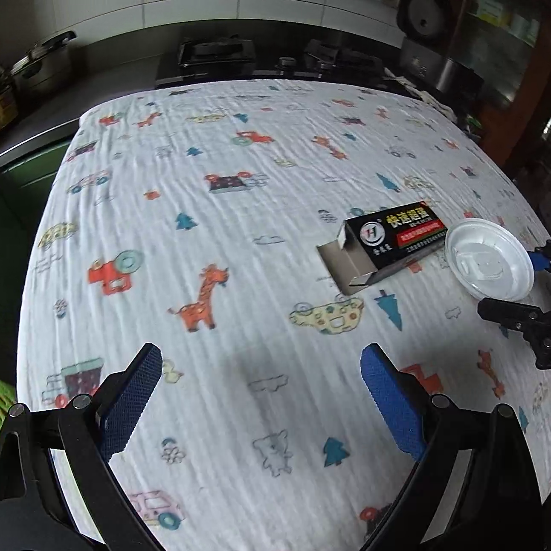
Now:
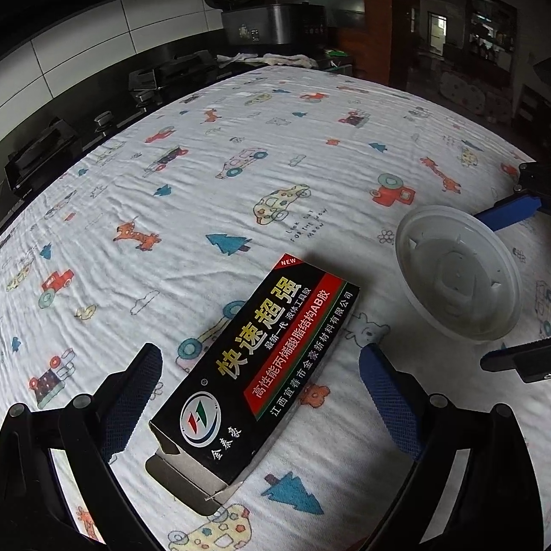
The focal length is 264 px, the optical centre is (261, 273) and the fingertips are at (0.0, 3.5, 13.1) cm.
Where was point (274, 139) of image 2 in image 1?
[421, 152]
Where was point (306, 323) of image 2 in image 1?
[428, 228]
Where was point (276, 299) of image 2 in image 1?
[417, 212]
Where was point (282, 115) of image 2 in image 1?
[428, 142]
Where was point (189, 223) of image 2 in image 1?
[367, 162]
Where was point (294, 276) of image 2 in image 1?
[425, 210]
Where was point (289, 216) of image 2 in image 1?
[421, 192]
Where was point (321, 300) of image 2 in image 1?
[435, 225]
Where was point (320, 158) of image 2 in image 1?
[443, 178]
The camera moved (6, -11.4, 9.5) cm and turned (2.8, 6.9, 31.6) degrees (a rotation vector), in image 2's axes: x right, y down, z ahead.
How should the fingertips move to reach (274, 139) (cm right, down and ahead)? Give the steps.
Match in image 1: (421, 152)
Lens distortion: too large to triangulate
Estimated depth ≈ 23.9 cm
Right of the camera ≈ 1.3 cm
Down from the camera ≈ -13.4 cm
Offset = (right, down, depth) − fingertips = (1.3, -13.4, 23.9) − (0.0, 3.5, 13.1) = (1.3, -16.9, 10.8) cm
Would the fingertips close on that exact spot? no
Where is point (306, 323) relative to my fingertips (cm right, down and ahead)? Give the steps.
Match in image 1: (428, 228)
Lens distortion: too large to triangulate
Estimated depth ≈ 11.3 cm
Right of the camera = (x − centre x) × depth / focal length = (306 − 261) × 11.3 / 264 = 1.9 cm
Down from the camera = (y − centre y) × depth / focal length = (323 − 273) × 11.3 / 264 = 2.1 cm
Offset = (right, down, depth) − fingertips = (1.9, 2.1, 11.3) − (0.0, 3.5, 13.1) = (1.9, -1.4, -1.8) cm
Would the fingertips close on that exact spot? maybe
